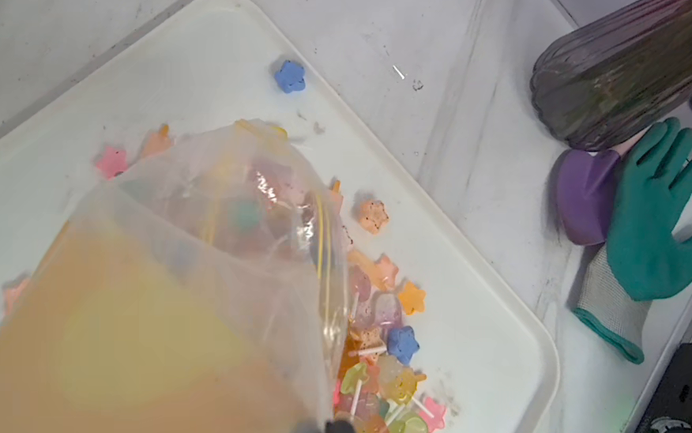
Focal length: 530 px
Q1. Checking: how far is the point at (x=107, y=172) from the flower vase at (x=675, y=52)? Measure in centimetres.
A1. Roughly 40 cm in a straight line.

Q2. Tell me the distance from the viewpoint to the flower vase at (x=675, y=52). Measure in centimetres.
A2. Around 38 cm.

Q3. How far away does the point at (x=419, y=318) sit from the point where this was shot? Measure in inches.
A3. I'd estimate 16 in.

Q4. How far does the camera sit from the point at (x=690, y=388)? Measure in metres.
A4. Depth: 0.47 m.

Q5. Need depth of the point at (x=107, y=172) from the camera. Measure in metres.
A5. 0.33 m, roughly.

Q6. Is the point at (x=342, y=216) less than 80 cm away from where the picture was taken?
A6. Yes

